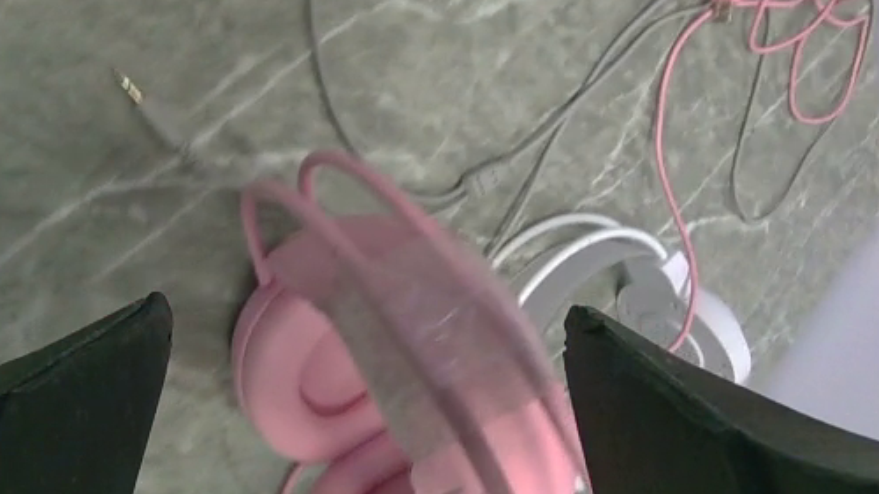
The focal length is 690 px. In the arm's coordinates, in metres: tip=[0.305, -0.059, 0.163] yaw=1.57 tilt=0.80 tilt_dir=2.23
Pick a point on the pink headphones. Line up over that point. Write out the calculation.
Pink headphones: at (392, 370)
Spot straight below the gripper: (124, 147)
Gap right in the picture ≈ 0.015 m
Gap up in the picture ≈ -0.026 m
Picture right, in the arm's axes = (cos(yaw), sin(yaw)) = (cos(1.57), sin(1.57)) = (0.001, 1.000)
Picture up, in the arm's axes = (-sin(yaw), cos(yaw)) = (-1.000, 0.001)
Move = gap right * picture right + gap up * picture up = 0.015 * (0.001, 1.000) + (-0.026) * (-1.000, 0.001) = (0.026, 0.015) m
Target = tip + move = (0.305, -0.059) + (0.026, 0.015) = (0.331, -0.044) m
Length of the move = sqrt(0.026^2 + 0.015^2) = 0.030 m
Lined up before moving (within 0.02 m)? 0.030 >= 0.02, so no
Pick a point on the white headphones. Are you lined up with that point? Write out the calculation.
White headphones: at (651, 305)
Spot straight below the gripper: (124, 147)
Gap right in the picture ≈ 0.325 m
Gap up in the picture ≈ -0.165 m
Picture right, in the arm's axes = (cos(yaw), sin(yaw)) = (cos(1.57), sin(1.57)) = (0.001, 1.000)
Picture up, in the arm's axes = (-sin(yaw), cos(yaw)) = (-1.000, 0.001)
Move = gap right * picture right + gap up * picture up = 0.325 * (0.001, 1.000) + (-0.165) * (-1.000, 0.001) = (0.165, 0.325) m
Target = tip + move = (0.305, -0.059) + (0.165, 0.325) = (0.470, 0.266) m
Length of the move = sqrt(0.165^2 + 0.325^2) = 0.364 m
Lined up (within 0.02 m)? 0.364 >= 0.02, so no
